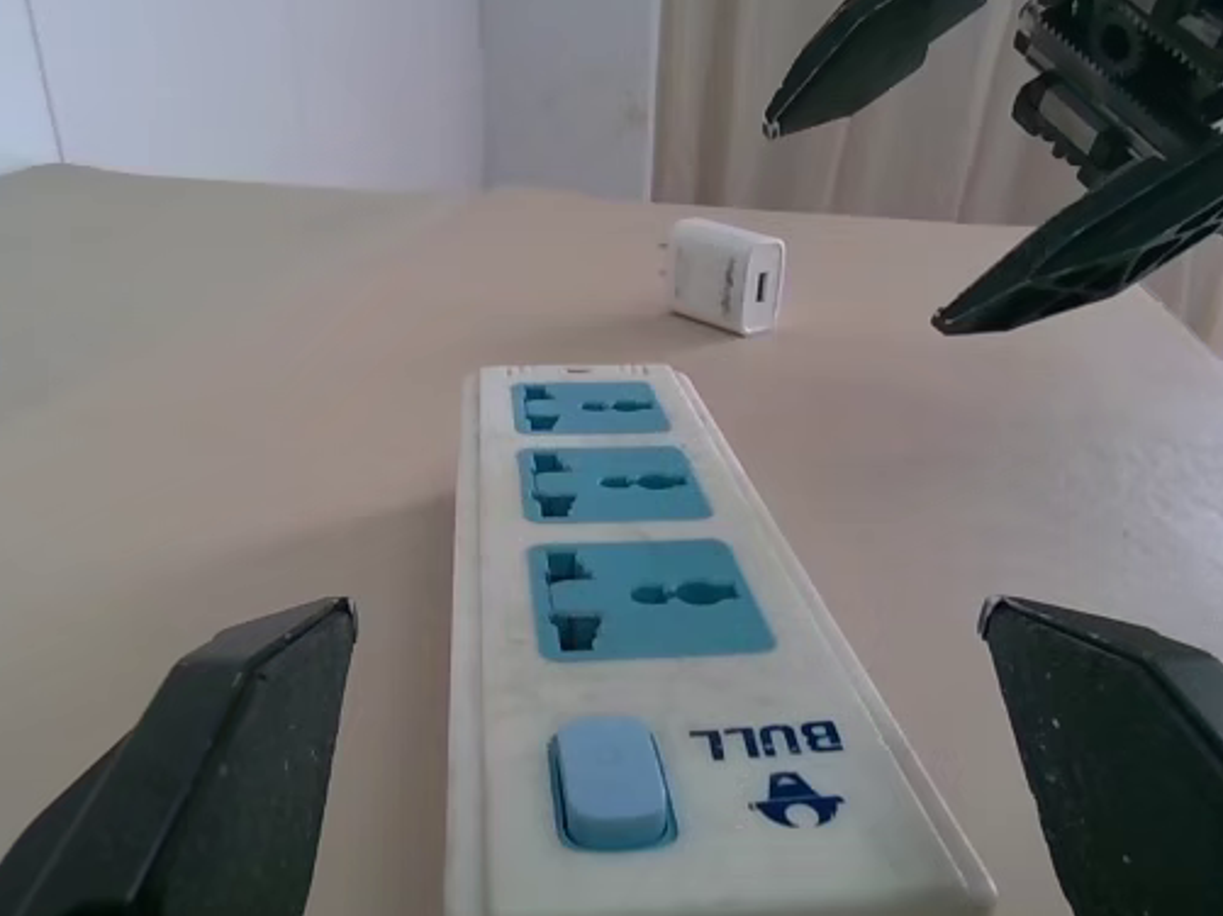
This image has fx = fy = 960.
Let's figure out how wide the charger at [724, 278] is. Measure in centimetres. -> 4.6 cm
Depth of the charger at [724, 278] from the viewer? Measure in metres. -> 0.387 m
